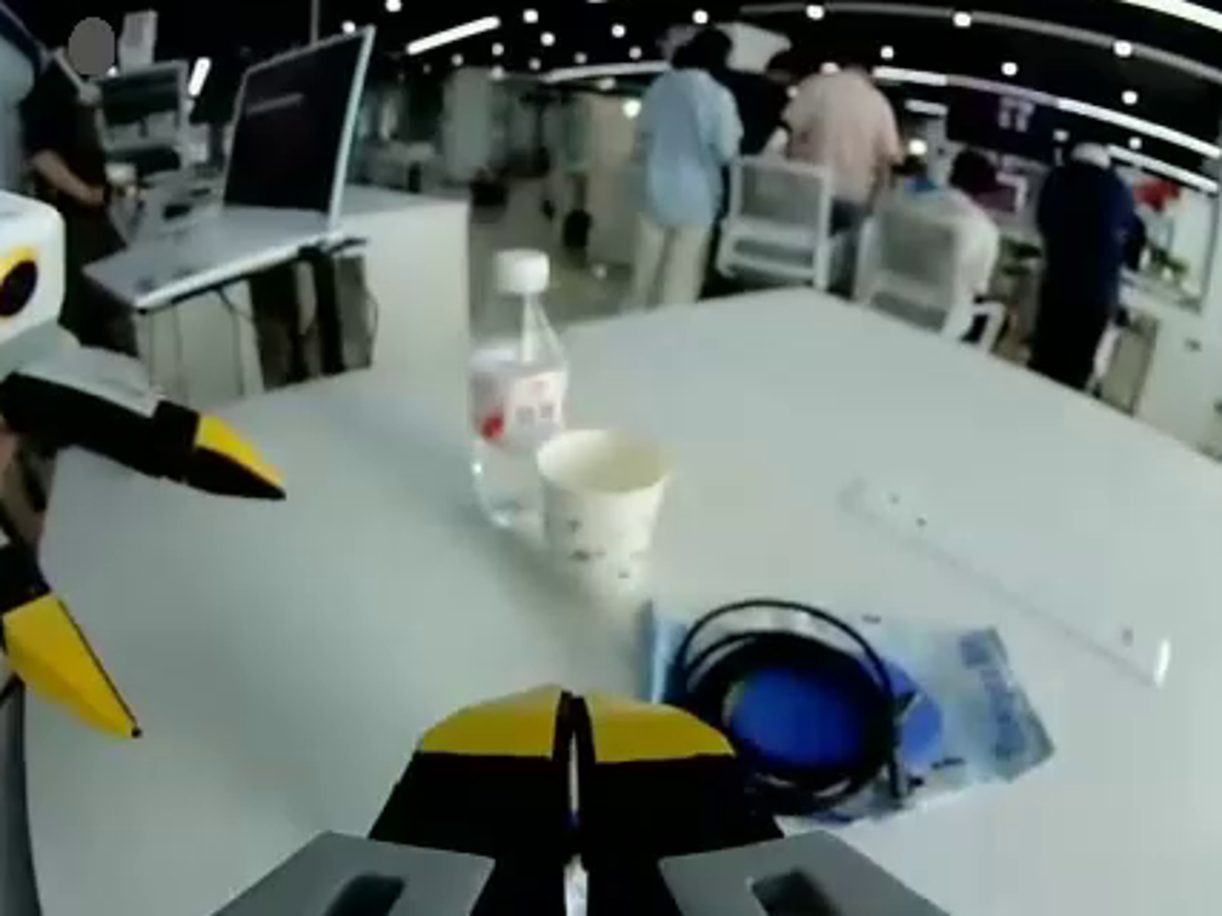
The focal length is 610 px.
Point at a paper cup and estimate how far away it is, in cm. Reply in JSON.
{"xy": [622, 470], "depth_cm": 34.1}
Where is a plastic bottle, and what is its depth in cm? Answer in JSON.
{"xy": [519, 362], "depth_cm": 34.3}
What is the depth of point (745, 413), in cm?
56.7
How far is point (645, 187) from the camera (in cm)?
264.7
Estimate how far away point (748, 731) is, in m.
0.24
